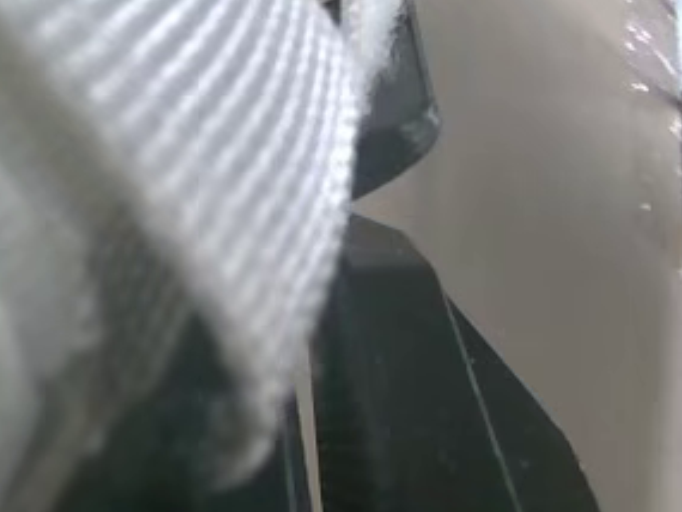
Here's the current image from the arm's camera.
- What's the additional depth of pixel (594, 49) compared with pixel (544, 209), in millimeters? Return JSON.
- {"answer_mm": 69}
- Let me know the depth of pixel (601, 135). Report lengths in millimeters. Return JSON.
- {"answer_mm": 277}
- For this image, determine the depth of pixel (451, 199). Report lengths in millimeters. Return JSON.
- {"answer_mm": 202}
